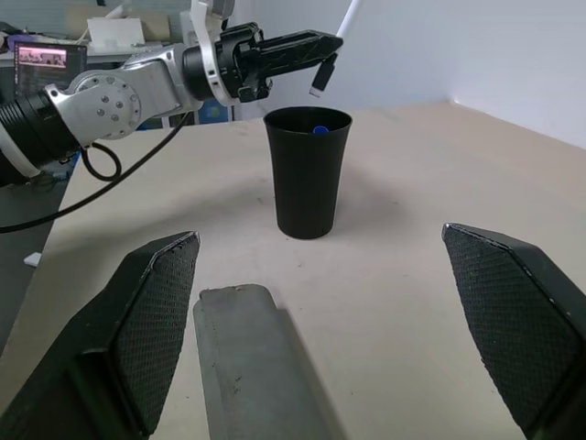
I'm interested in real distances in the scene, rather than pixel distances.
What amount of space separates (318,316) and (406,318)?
0.067 meters

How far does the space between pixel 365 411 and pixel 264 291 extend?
10.0 centimetres

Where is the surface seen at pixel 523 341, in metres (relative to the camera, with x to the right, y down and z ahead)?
(0.044, 0.023, 0.069)

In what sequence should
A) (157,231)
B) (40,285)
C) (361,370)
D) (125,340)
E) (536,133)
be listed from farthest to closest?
(536,133) → (157,231) → (40,285) → (361,370) → (125,340)

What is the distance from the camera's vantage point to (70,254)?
0.342 m

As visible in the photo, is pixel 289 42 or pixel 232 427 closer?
pixel 232 427

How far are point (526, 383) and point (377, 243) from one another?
0.968 feet

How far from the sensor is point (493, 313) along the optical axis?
0.259ft

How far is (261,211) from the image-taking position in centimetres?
41.0

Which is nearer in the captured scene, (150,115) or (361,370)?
(361,370)

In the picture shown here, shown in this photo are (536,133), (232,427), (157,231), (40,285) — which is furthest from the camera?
(536,133)

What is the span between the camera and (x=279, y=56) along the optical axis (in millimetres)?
313

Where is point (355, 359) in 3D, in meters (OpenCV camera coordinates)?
(0.044, 0.095, 0.245)

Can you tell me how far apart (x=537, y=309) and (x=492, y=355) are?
19mm

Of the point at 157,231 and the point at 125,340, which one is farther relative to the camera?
the point at 157,231

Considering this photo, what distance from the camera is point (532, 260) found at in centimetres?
7.2

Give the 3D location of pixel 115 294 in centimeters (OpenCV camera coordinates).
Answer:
(-3.1, 1.4, 6.5)

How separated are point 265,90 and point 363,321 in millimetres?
217

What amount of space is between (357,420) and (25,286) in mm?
288

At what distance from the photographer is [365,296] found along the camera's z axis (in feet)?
0.974

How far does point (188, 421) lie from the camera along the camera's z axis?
207 mm

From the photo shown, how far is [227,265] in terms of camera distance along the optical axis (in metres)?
0.329

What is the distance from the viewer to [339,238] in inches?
14.43
